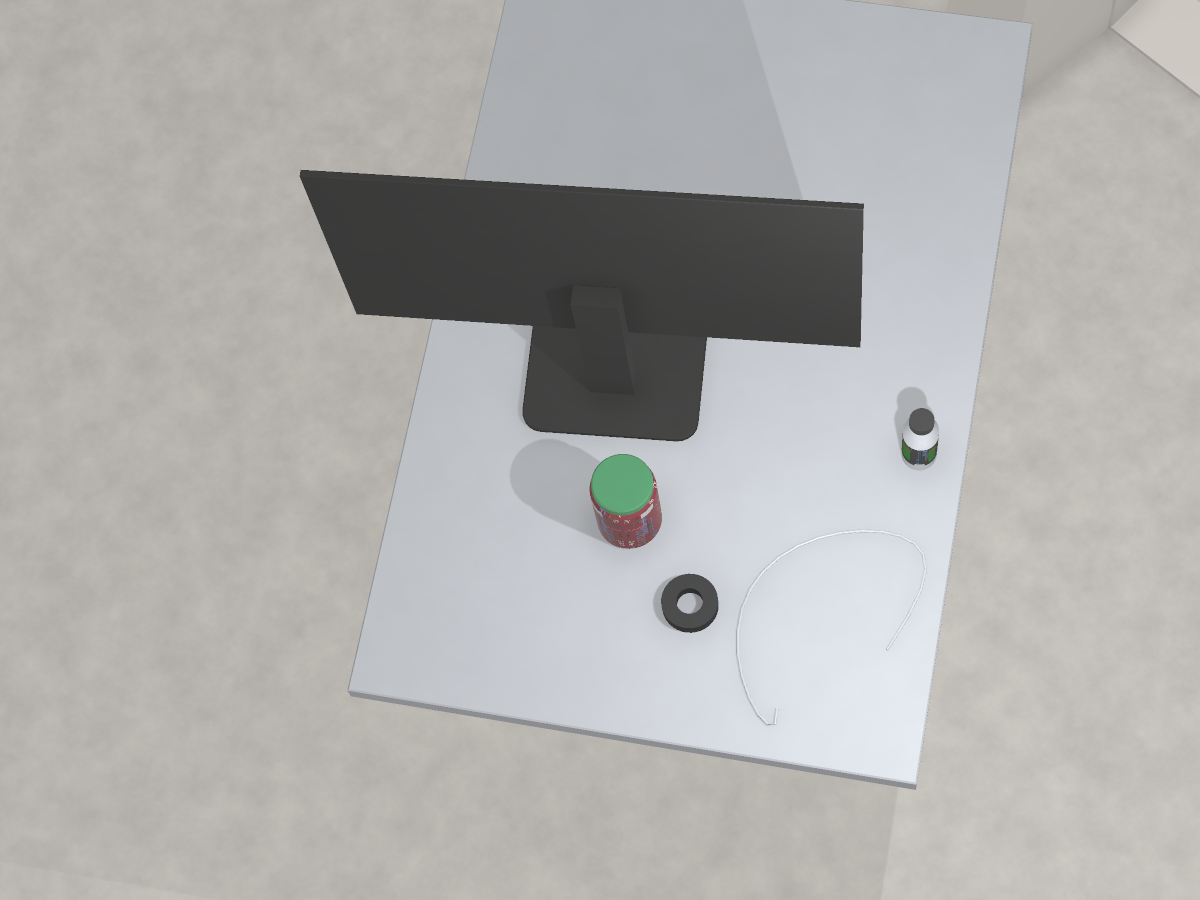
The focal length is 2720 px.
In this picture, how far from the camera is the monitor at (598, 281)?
312 cm
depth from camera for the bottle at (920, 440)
323 cm
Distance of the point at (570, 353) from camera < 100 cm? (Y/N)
N
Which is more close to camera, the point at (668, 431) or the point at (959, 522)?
The point at (668, 431)
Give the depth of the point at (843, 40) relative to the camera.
353 cm
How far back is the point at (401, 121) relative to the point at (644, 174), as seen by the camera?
99 cm
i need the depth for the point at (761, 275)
306 cm
